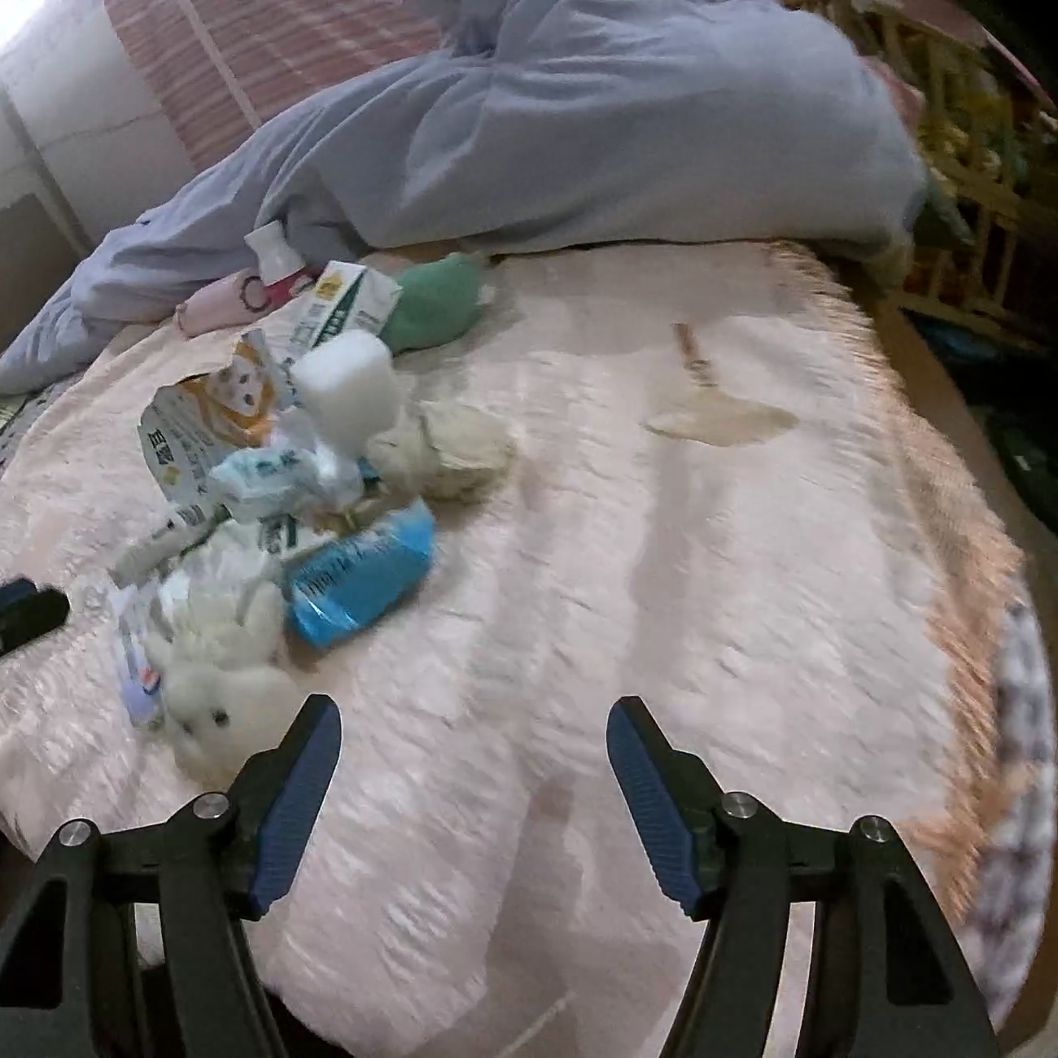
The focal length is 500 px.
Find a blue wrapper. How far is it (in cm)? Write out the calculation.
Location: (365, 583)
Edges: (340, 540), (387, 613)
Span in the image = √((387 − 340)² + (613 − 540)²) = 87 px
Physical span ≈ 3.6 cm
Depth = focal length × physical span ÷ span in the image = 500 × 3.6 ÷ 87 = 20.7 cm
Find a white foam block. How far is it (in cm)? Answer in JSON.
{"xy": [352, 383], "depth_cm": 20.1}
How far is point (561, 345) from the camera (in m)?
0.270
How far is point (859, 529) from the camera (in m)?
0.151
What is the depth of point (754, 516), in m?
0.169
